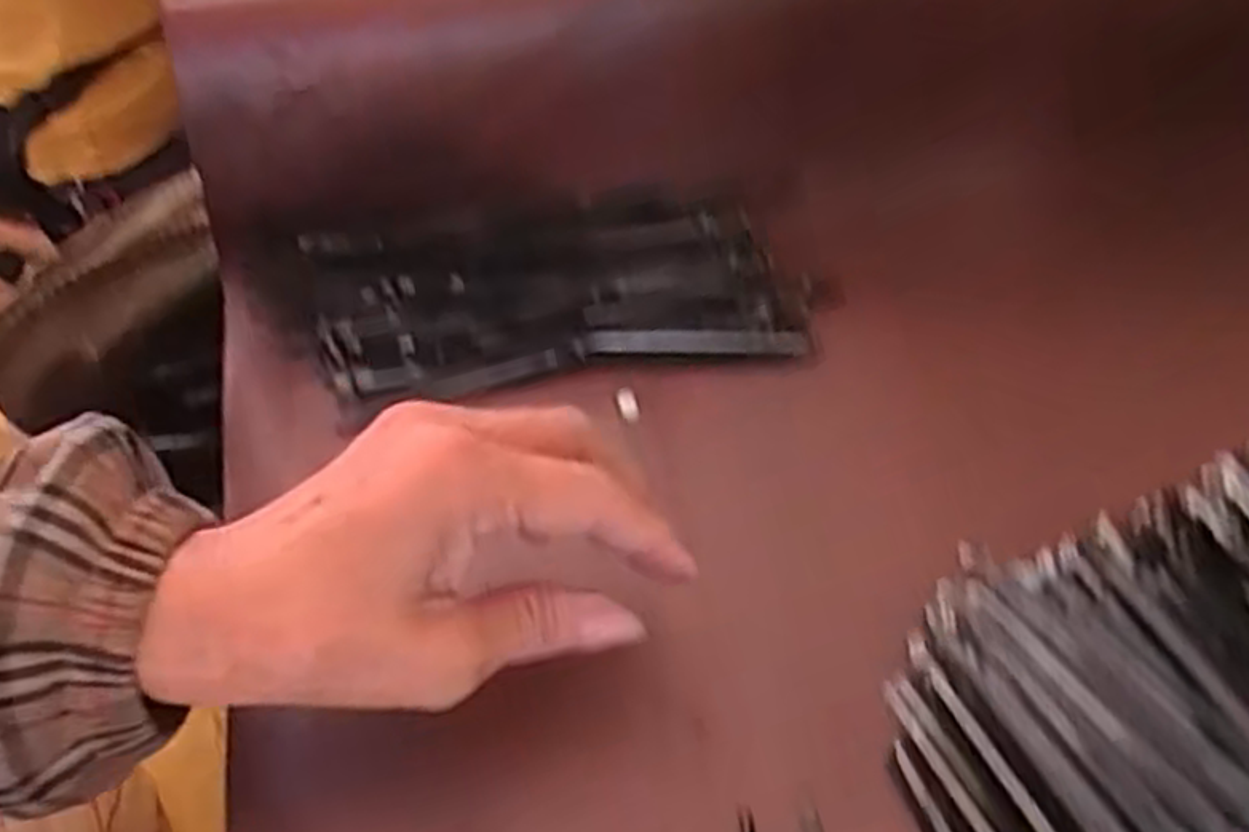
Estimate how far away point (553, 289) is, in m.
0.431
